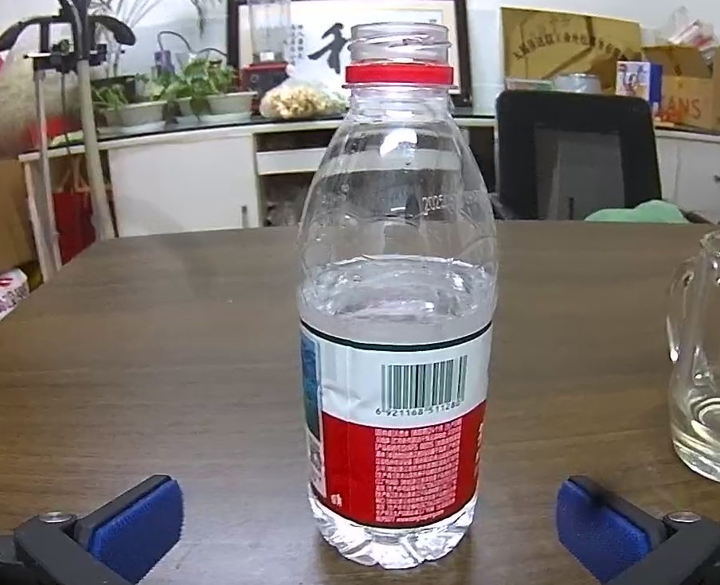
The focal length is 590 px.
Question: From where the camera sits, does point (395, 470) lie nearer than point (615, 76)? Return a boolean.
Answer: true

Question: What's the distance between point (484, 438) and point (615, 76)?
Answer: 220.9 cm

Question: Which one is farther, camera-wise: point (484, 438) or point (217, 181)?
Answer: point (217, 181)

